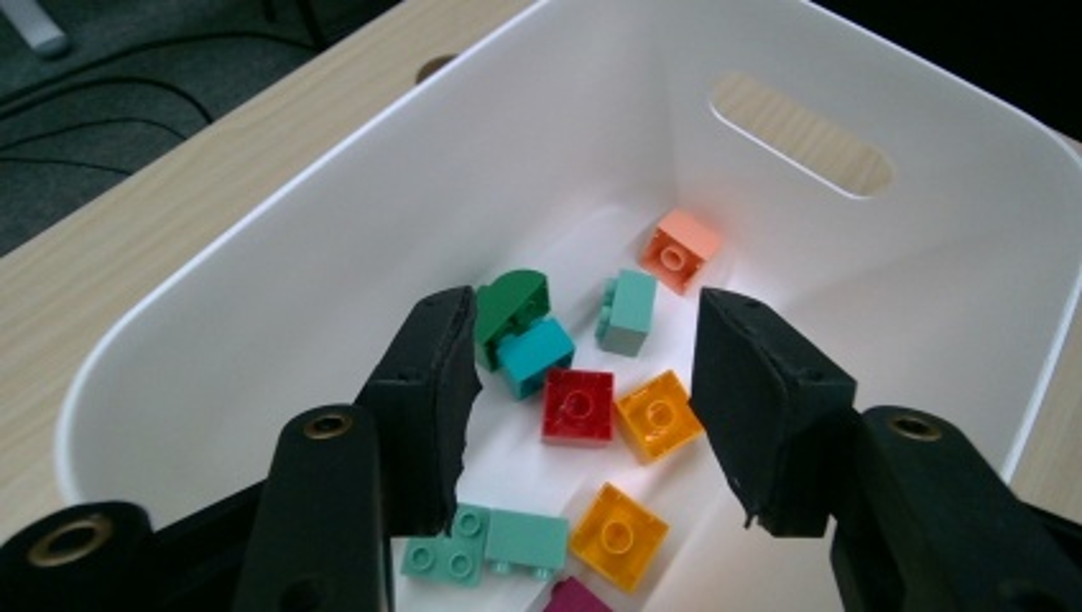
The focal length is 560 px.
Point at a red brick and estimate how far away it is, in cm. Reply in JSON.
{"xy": [580, 406], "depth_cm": 25.4}
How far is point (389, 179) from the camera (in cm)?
18.2
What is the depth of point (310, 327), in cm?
19.2
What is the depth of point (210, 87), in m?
1.212
